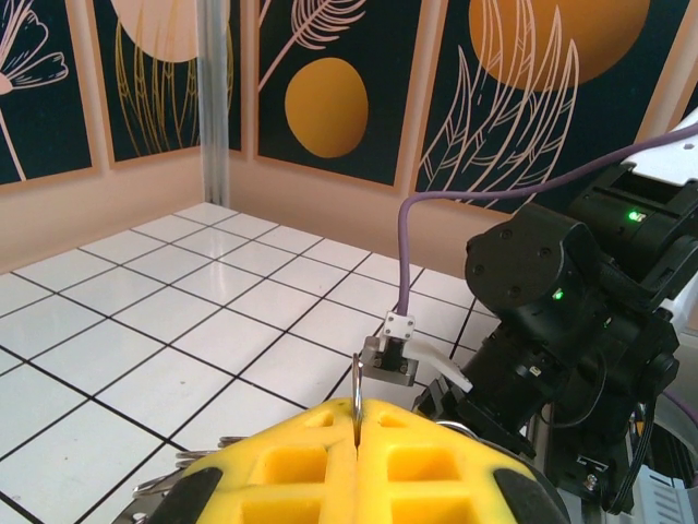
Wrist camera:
Checking point [109, 257] against point [339, 102], the one with less depth is point [109, 257].
The depth at point [553, 23] is 607 millimeters.
A string stretched from point [660, 170] to point [385, 449] would measure 330 millimeters.
Of point [385, 449] and point [484, 403], the camera is farther from point [484, 403].
Point [127, 269] appears at a camera distance of 649 millimeters.
